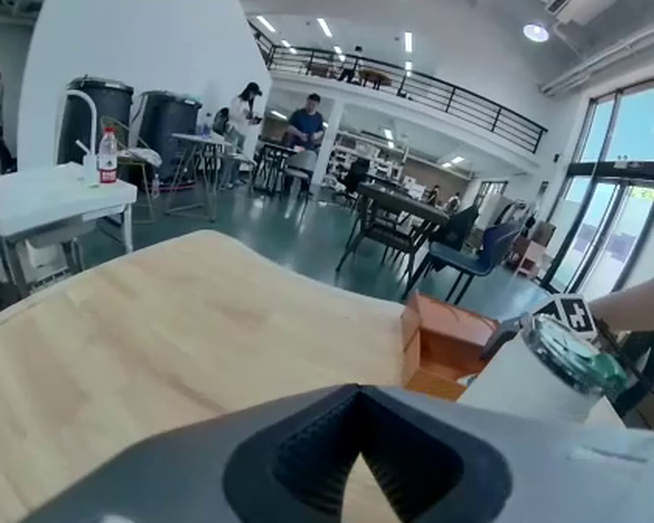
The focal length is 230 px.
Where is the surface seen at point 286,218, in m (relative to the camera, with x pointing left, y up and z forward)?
(0.454, 0.486, 2.605)

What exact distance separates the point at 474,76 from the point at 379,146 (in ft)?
9.748

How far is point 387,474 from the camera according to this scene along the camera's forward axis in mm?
72

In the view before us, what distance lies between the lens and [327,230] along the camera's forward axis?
2.587 m

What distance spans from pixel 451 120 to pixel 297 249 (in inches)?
200.71

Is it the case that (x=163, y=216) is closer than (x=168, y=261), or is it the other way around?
(x=168, y=261)

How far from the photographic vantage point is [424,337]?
410 millimetres

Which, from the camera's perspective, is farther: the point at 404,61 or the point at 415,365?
the point at 404,61

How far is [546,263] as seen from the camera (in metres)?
3.469

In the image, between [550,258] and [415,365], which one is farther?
[550,258]

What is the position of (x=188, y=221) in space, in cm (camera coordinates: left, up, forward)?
(112.5, 33.1, 178.7)

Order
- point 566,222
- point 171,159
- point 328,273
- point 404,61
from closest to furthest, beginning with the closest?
point 328,273
point 171,159
point 566,222
point 404,61

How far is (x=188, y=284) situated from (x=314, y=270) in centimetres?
121.6

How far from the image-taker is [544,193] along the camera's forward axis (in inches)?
143.74

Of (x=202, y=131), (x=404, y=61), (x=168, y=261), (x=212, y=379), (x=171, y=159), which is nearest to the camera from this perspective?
(x=212, y=379)

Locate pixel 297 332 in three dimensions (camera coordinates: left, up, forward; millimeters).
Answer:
(54, -128, 411)

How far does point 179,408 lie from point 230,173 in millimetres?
3474

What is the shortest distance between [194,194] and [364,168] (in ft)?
11.074

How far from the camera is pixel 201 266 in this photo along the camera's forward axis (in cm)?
51.4

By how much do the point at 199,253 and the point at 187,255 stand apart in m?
0.031

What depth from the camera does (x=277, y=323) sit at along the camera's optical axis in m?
0.419

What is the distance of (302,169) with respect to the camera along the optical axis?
125.28 inches

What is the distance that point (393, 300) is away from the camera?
1560 millimetres
